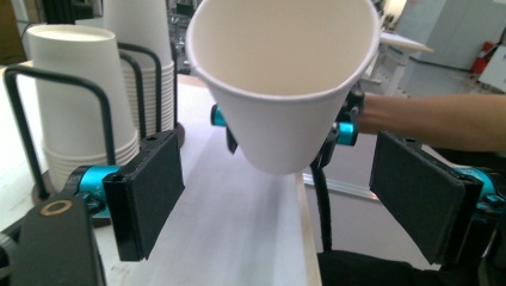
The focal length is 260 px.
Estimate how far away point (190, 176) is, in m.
0.301
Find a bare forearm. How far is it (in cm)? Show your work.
Location: (457, 122)
Edges: (432, 97), (432, 145)
Size in pixels = 145 - 97 = 48 px
Physical size ≈ 6.5 cm
Distance = focal length · physical size / size in pixels = 260 · 6.5 / 48 = 35.2 cm
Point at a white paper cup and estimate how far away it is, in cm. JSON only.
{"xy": [282, 51], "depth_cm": 13.0}
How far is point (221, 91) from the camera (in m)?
0.084
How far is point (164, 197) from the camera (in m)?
0.088
